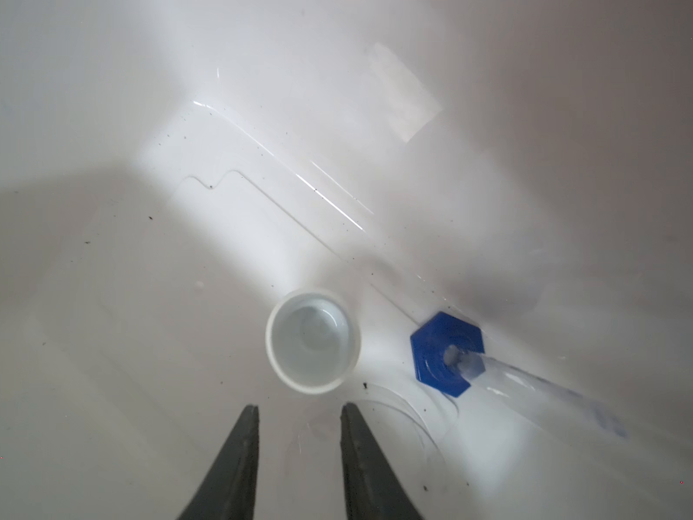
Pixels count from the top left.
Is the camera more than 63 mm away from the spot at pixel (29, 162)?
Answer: yes
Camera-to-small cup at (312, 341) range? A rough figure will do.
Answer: 175 mm
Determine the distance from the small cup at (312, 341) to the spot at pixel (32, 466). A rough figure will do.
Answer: 196 mm
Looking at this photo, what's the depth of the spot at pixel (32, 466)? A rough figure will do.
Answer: 157 mm
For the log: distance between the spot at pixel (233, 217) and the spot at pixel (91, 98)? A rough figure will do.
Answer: 89 mm
